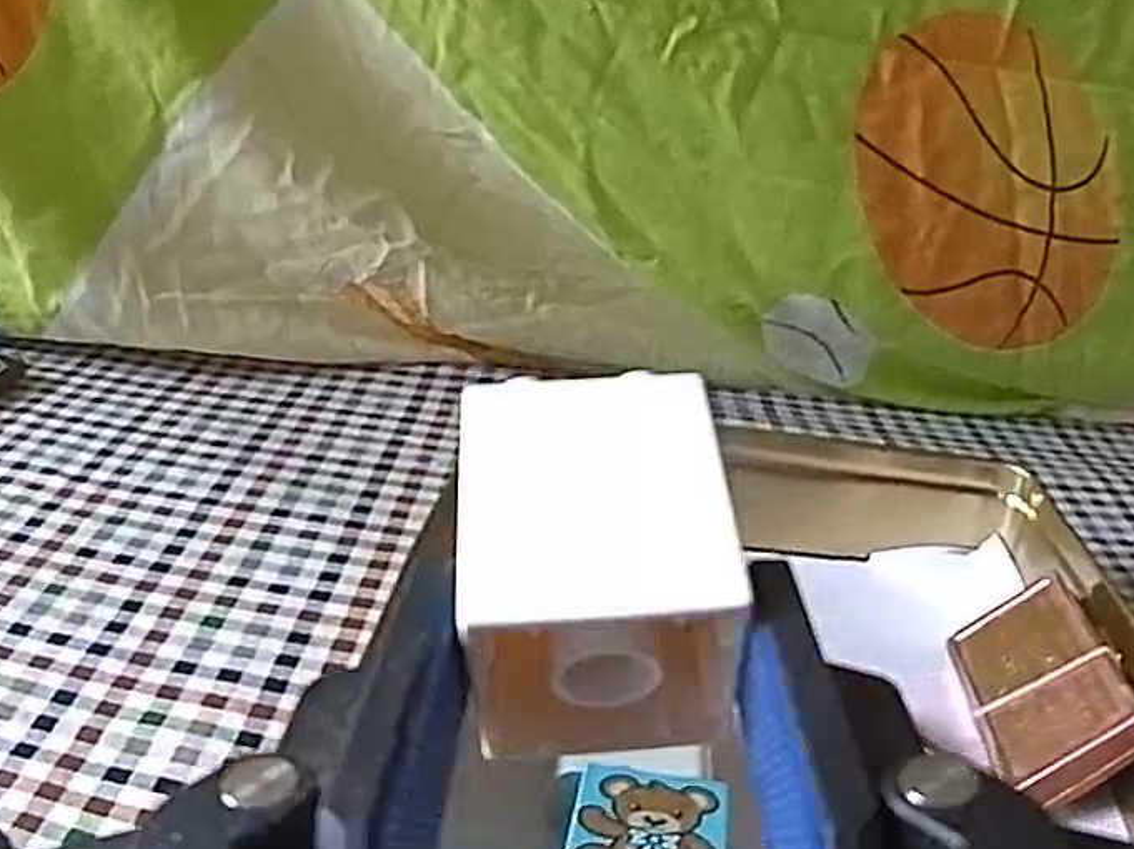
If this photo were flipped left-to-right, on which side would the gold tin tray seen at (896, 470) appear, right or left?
left

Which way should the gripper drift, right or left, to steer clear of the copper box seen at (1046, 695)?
left

